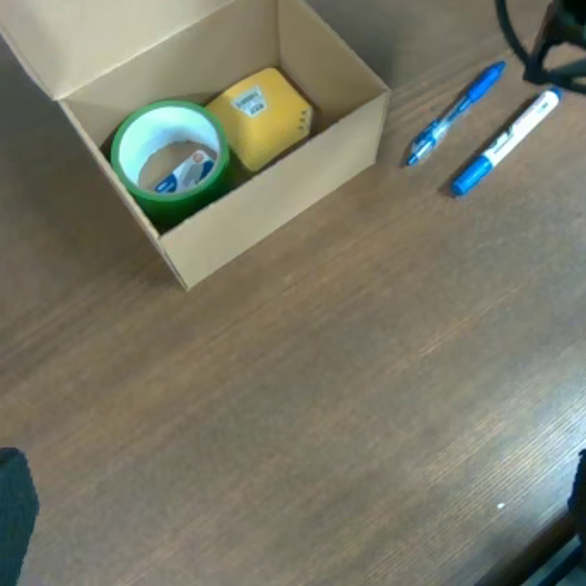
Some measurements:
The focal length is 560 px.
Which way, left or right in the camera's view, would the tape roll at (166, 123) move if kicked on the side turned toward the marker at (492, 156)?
left

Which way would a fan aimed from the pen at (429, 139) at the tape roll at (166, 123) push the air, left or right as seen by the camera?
left

